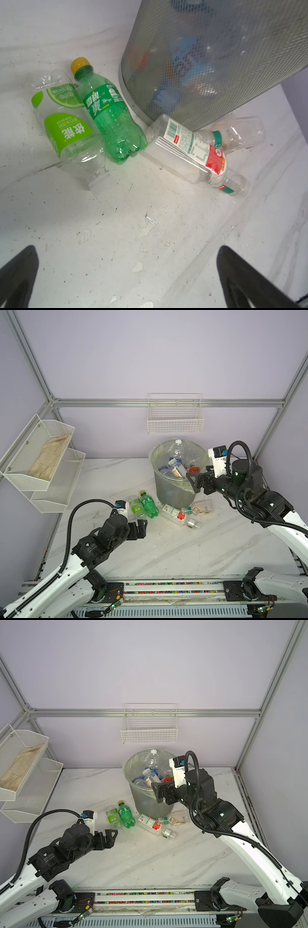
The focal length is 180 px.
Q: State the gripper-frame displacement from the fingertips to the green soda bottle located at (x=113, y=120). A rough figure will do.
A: left by 2 centimeters, up by 2 centimeters and forward by 18 centimeters
